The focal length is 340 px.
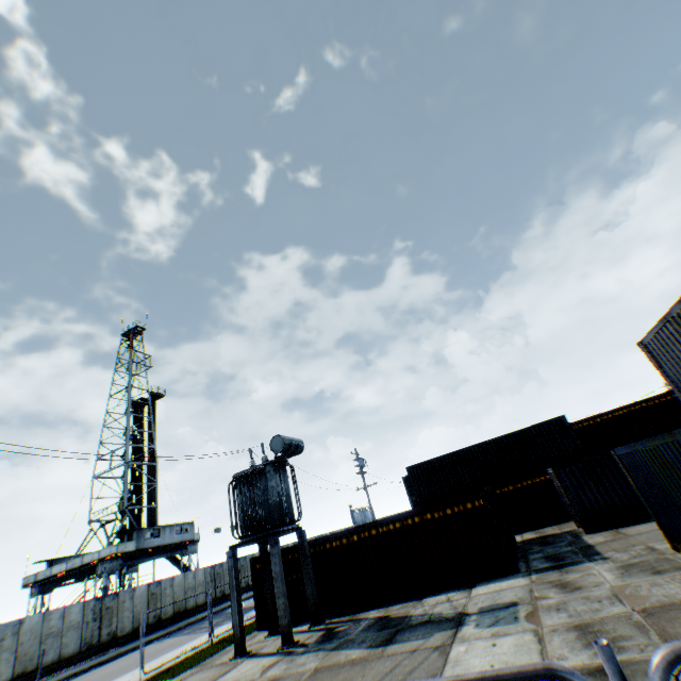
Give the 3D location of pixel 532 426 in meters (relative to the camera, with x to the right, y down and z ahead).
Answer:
(14.02, 6.25, 24.86)

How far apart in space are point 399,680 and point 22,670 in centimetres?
2635

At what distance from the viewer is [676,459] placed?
7.62 m

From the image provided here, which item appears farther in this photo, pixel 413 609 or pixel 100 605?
pixel 100 605

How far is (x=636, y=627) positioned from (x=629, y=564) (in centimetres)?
470

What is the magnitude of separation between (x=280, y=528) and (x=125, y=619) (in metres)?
21.9

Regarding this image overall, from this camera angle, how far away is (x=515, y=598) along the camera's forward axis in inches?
396

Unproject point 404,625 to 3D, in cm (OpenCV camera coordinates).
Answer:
(201, 888, 1062)

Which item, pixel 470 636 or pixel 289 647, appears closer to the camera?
pixel 470 636

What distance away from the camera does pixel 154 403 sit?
152 ft

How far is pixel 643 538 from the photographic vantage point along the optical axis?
40.3ft

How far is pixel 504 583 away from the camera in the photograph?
1185 centimetres

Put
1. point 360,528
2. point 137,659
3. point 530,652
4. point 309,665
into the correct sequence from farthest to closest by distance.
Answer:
point 137,659 → point 360,528 → point 309,665 → point 530,652

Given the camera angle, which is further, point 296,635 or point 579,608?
point 296,635

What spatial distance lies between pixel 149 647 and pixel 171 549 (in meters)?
18.2

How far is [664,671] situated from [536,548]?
1828cm

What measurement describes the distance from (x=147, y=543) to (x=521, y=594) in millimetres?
34875

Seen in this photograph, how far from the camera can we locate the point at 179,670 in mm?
13133

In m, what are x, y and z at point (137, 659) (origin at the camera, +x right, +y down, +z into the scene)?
(-11.28, 17.74, 18.95)

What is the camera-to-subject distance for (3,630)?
781 inches

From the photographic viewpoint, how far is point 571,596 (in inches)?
353

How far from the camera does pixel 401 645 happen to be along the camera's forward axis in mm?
9070

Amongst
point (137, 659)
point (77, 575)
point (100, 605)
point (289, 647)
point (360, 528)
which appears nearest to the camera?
point (289, 647)
